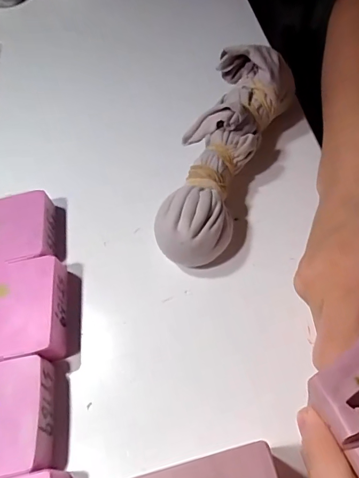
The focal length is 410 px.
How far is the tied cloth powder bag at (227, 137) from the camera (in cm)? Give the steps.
Endpoints: (269, 47), (173, 262)
Actual size ≈ 15.5 cm
Size in pixels = √((269 − 173)² + (262 − 47)²) = 235 px
Depth = focal length × actual size ÷ size in pixels = 410 × 15.5 ÷ 235 = 27.0 cm
